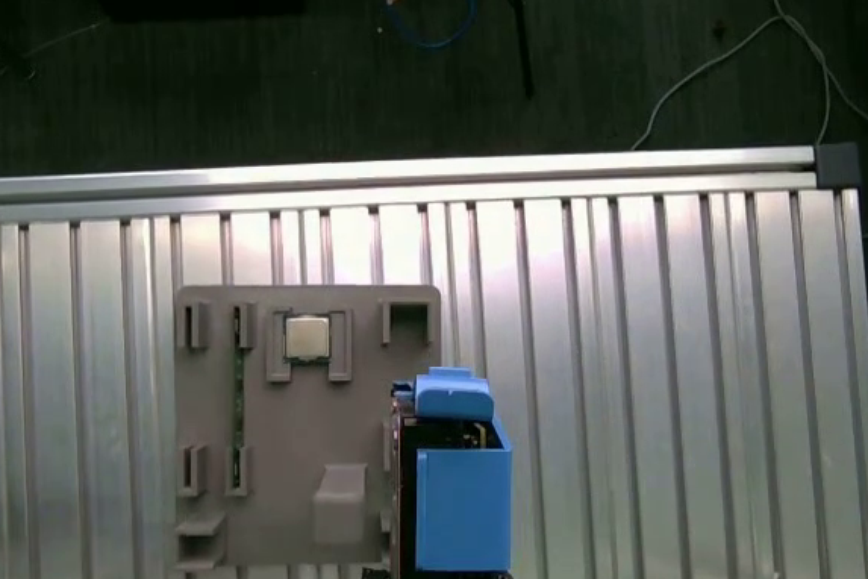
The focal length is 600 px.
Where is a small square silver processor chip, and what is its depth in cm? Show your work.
Position in the image: (309, 338)
Endpoints: (307, 316), (307, 361)
Size in pixels = 361 − 316 = 45 px
Physical size ≈ 3.4 cm
Depth = focal length × physical size / size in pixels = 600 × 3.4 / 45 = 45.3 cm
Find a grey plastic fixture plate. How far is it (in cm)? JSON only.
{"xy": [306, 423], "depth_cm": 46.1}
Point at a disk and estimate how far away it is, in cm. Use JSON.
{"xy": [461, 490], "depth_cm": 12.3}
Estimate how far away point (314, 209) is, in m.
0.477
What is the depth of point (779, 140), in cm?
137.4
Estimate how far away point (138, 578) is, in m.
0.458
